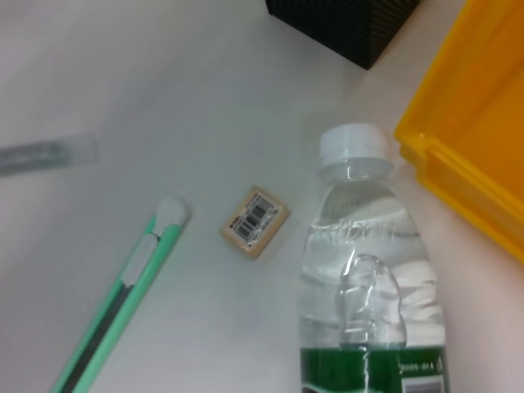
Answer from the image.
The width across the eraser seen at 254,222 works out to 0.031 m.
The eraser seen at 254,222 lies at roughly 0.251 m from the camera.
